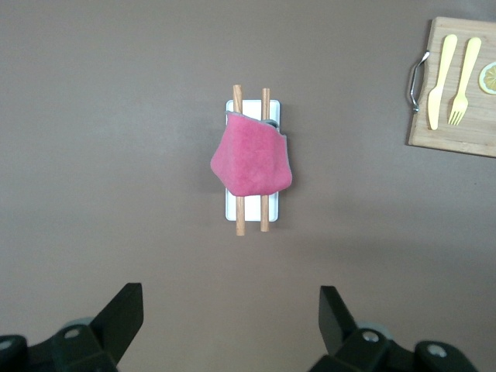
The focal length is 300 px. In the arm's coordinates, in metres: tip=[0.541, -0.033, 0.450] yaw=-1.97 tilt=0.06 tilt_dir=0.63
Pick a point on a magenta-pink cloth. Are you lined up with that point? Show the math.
Magenta-pink cloth: at (250, 163)
Going straight down, the gripper lands at: (257, 208)
Gap right in the image ≈ -0.006 m
Gap up in the image ≈ 0.086 m
Image right, in the arm's axes = (cos(yaw), sin(yaw)) = (cos(-1.97), sin(-1.97)) = (-0.389, -0.921)
Image up, in the arm's axes = (-sin(yaw), cos(yaw)) = (0.921, -0.389)
Move = gap right × image right + gap up × image up = -0.006 × (-0.389, -0.921) + 0.086 × (0.921, -0.389) = (0.082, -0.028) m
Goal = tip + move = (0.541, -0.033) + (0.082, -0.028) = (0.623, -0.061) m
Length of the move = √(0.082² + (-0.028)²) = 0.087 m
Lined up (within 0.02 m)? 0.087 ≥ 0.02, so no
